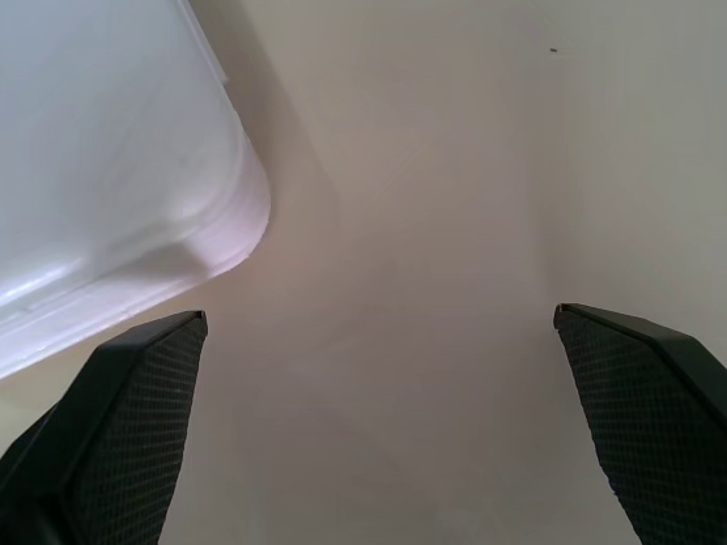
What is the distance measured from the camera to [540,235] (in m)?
0.110

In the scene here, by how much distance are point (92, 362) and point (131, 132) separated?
4.6 centimetres

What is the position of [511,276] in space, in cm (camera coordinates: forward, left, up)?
(10.8, -3.1, -0.1)

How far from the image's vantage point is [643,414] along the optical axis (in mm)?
75

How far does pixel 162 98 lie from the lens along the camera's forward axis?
0.094 meters

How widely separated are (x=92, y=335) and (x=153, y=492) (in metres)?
0.049

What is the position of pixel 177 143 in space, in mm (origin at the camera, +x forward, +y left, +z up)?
(92, 34, 23)

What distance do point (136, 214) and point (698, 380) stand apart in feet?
0.292

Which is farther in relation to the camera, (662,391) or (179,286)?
(179,286)

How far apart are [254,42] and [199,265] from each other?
6.2 cm

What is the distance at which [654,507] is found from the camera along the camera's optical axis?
7.2 cm

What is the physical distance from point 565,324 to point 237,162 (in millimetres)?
70

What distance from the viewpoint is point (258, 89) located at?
0.125 m

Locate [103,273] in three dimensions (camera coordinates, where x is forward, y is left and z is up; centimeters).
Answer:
(9.1, 4.7, 0.0)

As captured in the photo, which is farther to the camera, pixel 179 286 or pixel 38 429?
pixel 179 286

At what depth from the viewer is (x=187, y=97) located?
0.309ft

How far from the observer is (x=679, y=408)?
2.66 inches

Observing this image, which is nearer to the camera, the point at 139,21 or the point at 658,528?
the point at 658,528

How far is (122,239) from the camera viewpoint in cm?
8.9

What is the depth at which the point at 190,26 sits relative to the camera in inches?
3.95

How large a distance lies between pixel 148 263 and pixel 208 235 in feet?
0.042
